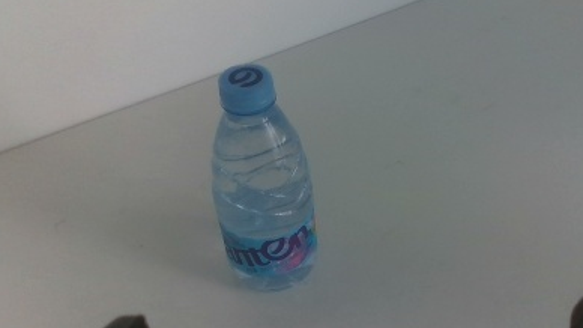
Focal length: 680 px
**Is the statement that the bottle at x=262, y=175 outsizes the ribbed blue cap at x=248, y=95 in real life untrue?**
No.

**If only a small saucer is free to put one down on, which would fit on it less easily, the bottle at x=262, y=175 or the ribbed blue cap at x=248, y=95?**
The bottle.

